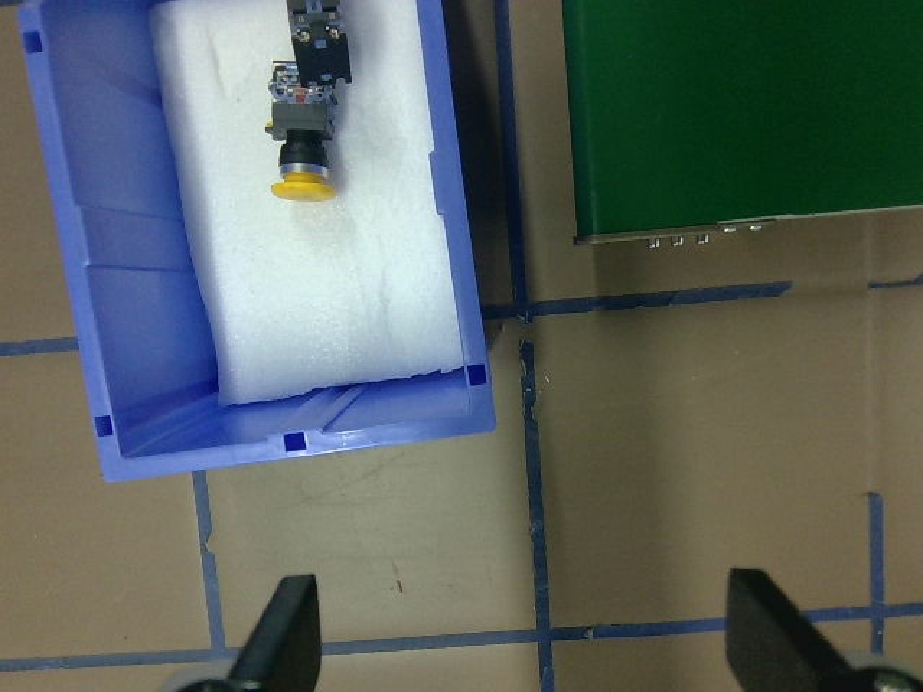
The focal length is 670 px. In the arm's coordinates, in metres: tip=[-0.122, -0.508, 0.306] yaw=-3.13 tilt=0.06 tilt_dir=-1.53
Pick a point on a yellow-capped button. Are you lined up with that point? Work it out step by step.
Yellow-capped button: at (299, 186)
Going straight down, the gripper lands at: (487, 405)
Error right in the image: about -0.111 m
Error up in the image: about 0.143 m
Image right, in the arm's axes = (cos(yaw), sin(yaw)) = (cos(-3.13), sin(-3.13)) = (-1.000, -0.012)
Image up, in the arm's axes = (-sin(yaw), cos(yaw)) = (0.012, -1.000)
Move = error right * image right + error up * image up = -0.111 * (-1.000, -0.012) + 0.143 * (0.012, -1.000) = (0.113, -0.142) m
Target = tip + move = (-0.122, -0.508) + (0.113, -0.142) = (-0.009, -0.650) m
Length of the move = sqrt(0.113^2 + (-0.142)^2) = 0.181 m
Lined up (within 0.02 m)? 0.181 >= 0.02, so no
